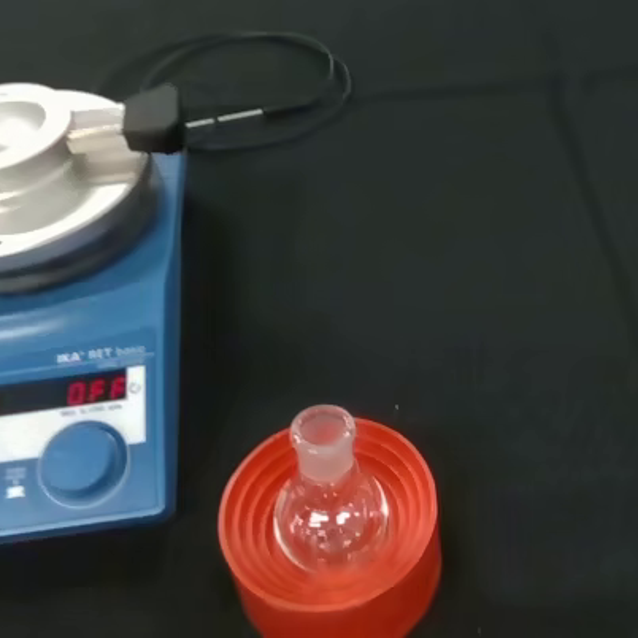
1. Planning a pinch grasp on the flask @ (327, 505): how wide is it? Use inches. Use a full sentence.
The physical width of the flask @ (327, 505) comes out to 1.7in.
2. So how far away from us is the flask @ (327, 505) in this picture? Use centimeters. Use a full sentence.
From the viewpoint of this photo, the flask @ (327, 505) is 41.1cm away.
